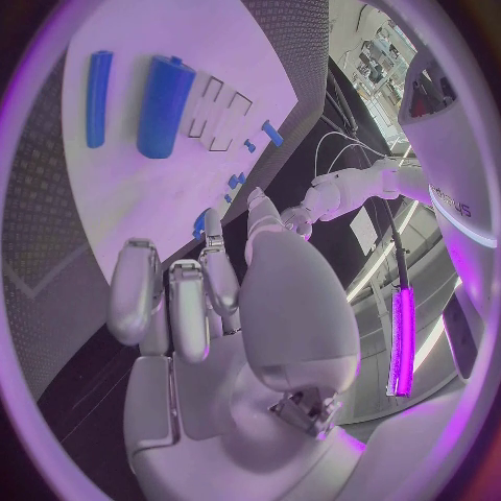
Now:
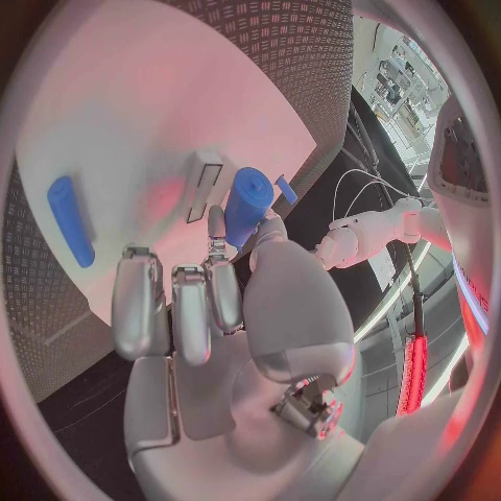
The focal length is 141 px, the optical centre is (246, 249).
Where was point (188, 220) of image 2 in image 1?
[190, 134]
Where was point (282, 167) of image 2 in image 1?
[268, 113]
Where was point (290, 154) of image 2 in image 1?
[274, 102]
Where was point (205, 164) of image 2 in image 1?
[211, 76]
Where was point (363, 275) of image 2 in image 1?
[346, 241]
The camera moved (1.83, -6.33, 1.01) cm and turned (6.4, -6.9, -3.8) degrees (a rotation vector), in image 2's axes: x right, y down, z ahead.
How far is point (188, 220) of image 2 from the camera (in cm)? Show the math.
In image 1: (190, 134)
Lens distortion: too large to triangulate
Estimated depth ≈ 12.6 cm
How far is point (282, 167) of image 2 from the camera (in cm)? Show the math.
In image 1: (268, 113)
Lens distortion: too large to triangulate
Estimated depth ≈ 21.7 cm
